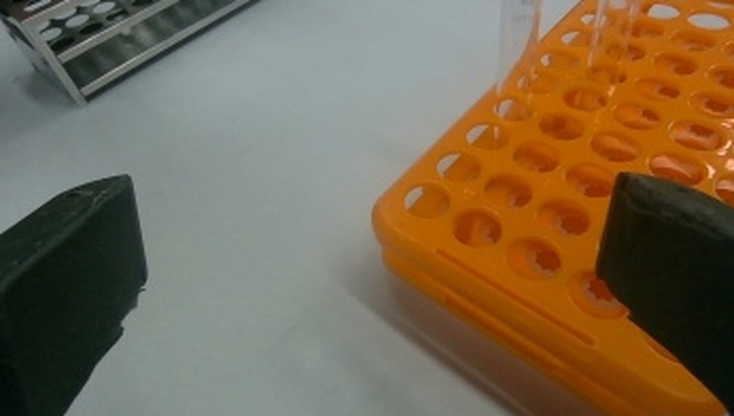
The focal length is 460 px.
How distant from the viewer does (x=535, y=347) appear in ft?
0.530

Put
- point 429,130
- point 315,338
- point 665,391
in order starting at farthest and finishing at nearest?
point 429,130 → point 315,338 → point 665,391

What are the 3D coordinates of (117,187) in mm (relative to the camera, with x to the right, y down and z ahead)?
(-42, -3, 75)

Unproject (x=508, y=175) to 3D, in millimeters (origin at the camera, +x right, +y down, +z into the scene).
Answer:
(56, -13, 189)

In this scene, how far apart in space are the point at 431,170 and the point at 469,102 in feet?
0.392

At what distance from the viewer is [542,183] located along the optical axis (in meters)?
0.183

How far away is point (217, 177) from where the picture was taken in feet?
0.905

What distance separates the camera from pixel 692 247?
71mm

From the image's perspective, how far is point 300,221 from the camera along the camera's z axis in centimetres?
24.8

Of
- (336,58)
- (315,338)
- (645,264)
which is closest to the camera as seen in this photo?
(645,264)

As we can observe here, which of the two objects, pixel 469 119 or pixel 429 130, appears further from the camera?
pixel 429 130

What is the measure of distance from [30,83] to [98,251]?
0.406m

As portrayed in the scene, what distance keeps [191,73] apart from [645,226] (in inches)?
13.78

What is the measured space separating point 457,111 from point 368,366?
0.169m

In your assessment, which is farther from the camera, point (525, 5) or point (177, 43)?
point (177, 43)

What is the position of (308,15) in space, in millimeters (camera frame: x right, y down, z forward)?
(-51, -166, 391)

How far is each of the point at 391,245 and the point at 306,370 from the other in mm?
66

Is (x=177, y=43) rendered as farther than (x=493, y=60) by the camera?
Yes

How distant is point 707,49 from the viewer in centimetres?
23.1

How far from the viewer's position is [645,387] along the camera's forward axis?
0.136 m

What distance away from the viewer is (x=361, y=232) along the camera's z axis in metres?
0.239

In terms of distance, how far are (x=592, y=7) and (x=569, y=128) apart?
102mm

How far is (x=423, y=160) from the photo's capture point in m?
0.199
